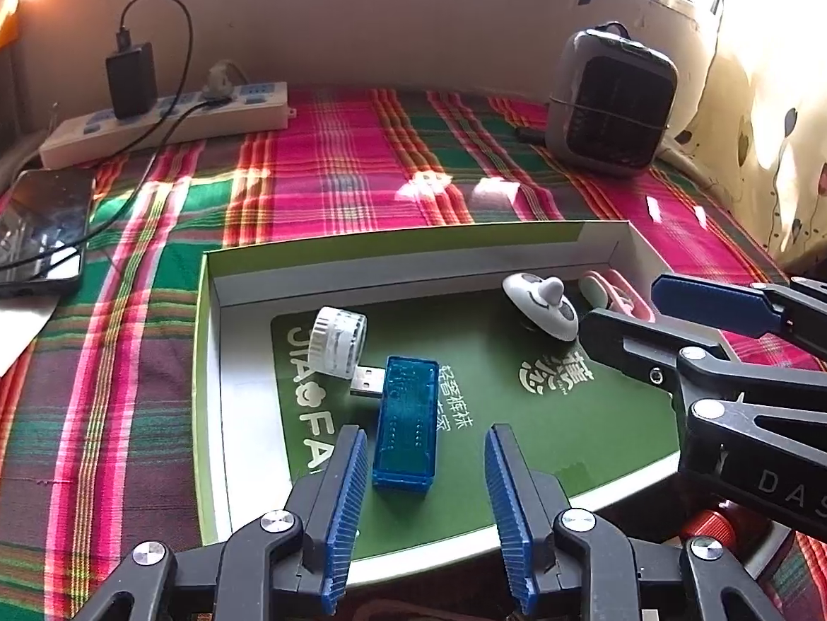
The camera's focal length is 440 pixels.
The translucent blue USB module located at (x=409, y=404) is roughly 2.2 centimeters across.
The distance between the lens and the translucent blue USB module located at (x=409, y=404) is 16.3 centimeters.
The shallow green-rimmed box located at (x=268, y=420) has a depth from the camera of 16.5 centimeters.
